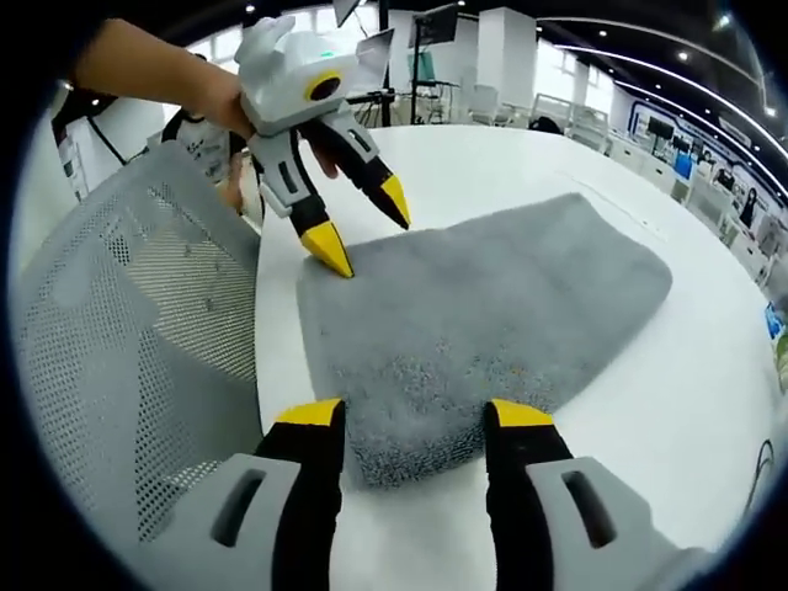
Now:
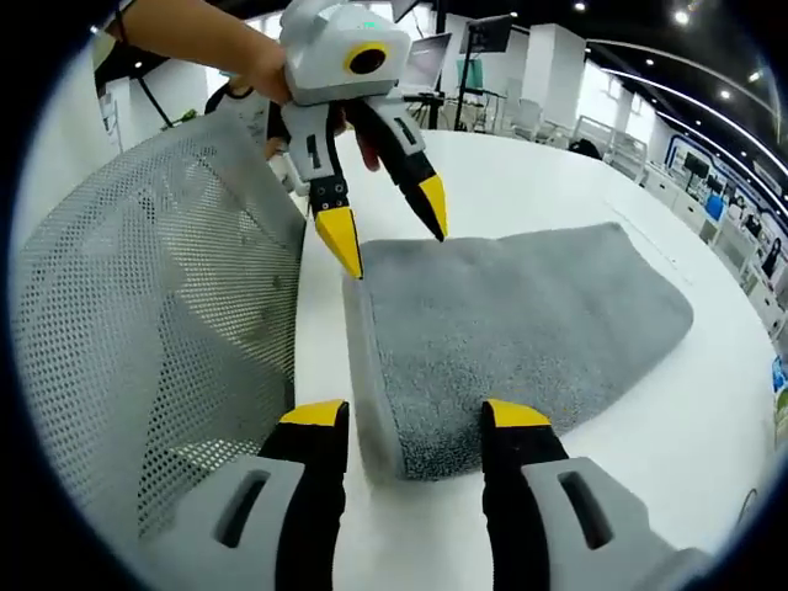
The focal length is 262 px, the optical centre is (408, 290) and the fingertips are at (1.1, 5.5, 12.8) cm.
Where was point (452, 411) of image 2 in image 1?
[405, 414]
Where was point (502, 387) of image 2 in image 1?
[459, 382]
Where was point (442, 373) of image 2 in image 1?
[392, 377]
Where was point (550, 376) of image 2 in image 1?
[513, 364]
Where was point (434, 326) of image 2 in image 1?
[387, 325]
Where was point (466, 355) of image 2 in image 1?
[416, 353]
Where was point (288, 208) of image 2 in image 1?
[242, 229]
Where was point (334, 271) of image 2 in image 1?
[289, 281]
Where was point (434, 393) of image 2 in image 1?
[385, 399]
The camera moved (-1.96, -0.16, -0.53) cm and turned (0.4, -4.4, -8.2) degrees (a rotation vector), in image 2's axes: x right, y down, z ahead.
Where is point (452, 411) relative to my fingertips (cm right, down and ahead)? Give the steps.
Match in image 1: (405, 414)
Lens distortion: too large to triangulate
Depth by eye ≈ 12.9 cm
Right of the camera ≈ 2.4 cm
Down from the camera ≈ 6.6 cm
From the fingertips = (right, down, depth) − fingertips = (2.4, 6.6, 12.9) − (1.1, 5.5, 12.8) = (1.3, 1.1, 0.1) cm
If I closed now, would that point be between the fingertips? maybe
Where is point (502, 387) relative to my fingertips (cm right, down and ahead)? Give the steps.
Match in image 1: (459, 382)
Lens distortion: too large to triangulate
Depth by eye ≈ 14.1 cm
Right of the camera ≈ 5.7 cm
Down from the camera ≈ 5.8 cm
From the fingertips = (right, down, depth) − fingertips = (5.7, 5.8, 14.1) − (1.1, 5.5, 12.8) = (4.6, 0.3, 1.3) cm
If I closed now, would that point be between the fingertips? maybe
